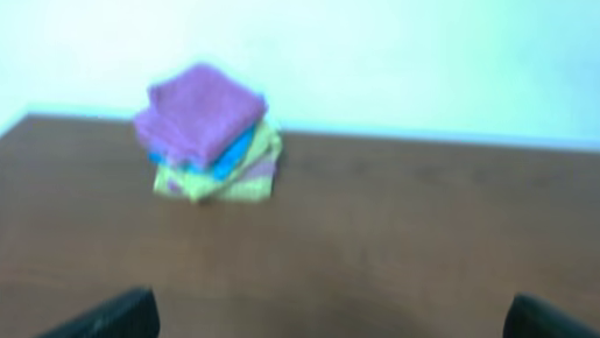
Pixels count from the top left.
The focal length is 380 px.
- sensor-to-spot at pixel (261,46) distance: 66 centimetres
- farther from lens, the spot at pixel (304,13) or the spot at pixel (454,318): the spot at pixel (304,13)
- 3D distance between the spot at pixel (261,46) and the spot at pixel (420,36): 27 centimetres
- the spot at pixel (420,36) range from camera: 63 centimetres
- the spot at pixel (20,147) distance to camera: 65 centimetres
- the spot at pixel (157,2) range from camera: 64 centimetres
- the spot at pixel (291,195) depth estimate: 57 centimetres
